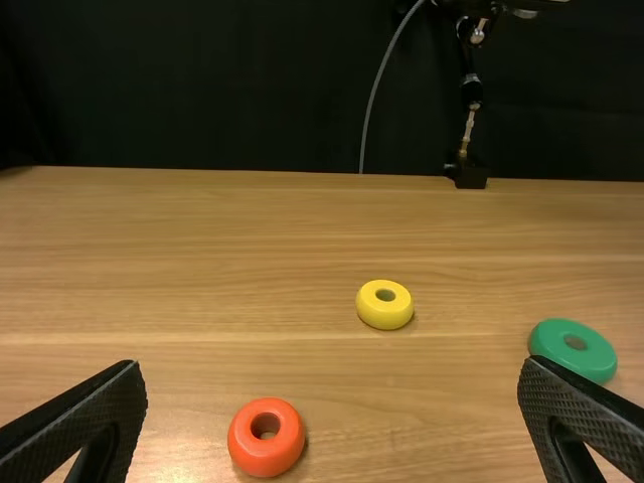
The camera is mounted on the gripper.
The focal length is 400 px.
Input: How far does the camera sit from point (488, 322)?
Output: 33.4 centimetres
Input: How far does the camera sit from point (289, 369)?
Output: 27.9 centimetres
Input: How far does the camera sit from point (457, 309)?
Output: 34.7 centimetres
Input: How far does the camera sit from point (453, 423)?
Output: 24.9 centimetres
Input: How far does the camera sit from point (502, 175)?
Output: 76.5 centimetres
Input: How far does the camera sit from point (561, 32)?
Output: 64.2 centimetres
